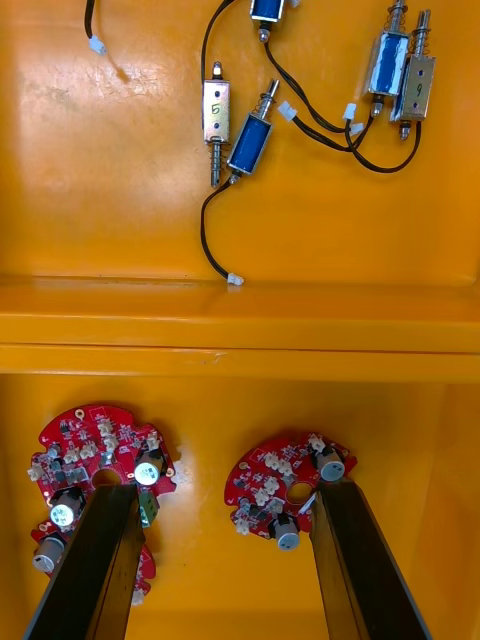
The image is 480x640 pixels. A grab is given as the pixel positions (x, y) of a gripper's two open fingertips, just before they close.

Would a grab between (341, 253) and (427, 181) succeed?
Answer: No

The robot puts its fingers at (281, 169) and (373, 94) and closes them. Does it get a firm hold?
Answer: Yes

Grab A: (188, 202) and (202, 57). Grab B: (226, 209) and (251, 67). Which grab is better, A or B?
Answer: B

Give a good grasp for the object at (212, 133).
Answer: [[226, 202], [253, 62]]

